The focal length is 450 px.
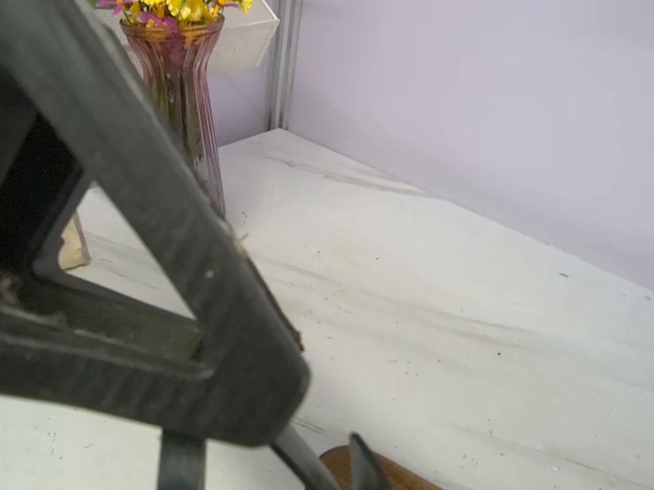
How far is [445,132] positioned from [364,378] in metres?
0.40

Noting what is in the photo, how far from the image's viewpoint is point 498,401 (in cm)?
40.1

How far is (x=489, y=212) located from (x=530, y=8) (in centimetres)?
21.2

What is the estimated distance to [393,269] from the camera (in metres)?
0.53

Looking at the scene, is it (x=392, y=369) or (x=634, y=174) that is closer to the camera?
(x=392, y=369)

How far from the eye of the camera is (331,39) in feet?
2.50

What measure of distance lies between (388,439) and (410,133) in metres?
0.47

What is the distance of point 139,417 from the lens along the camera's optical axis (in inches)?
2.16

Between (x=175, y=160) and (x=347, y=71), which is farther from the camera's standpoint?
(x=347, y=71)

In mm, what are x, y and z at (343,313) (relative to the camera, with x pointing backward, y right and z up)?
(-456, 12, -63)

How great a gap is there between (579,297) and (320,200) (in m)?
0.29

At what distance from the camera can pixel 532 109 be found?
0.61 metres

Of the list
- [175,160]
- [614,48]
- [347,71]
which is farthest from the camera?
[347,71]

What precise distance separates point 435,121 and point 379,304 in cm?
30.9

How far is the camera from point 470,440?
36.4 centimetres

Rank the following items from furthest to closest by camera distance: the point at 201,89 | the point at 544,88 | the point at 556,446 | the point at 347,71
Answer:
the point at 347,71 → the point at 544,88 → the point at 201,89 → the point at 556,446

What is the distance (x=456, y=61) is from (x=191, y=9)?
36.9 centimetres

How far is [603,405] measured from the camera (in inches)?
16.52

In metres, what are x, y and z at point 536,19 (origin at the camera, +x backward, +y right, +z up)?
(-0.592, 0.206, 0.218)

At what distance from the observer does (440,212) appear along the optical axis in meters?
0.65

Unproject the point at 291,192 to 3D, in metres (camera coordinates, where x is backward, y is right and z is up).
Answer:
(-0.647, -0.054, 0.067)

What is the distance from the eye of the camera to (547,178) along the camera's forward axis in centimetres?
62.2

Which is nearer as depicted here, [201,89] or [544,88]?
[201,89]
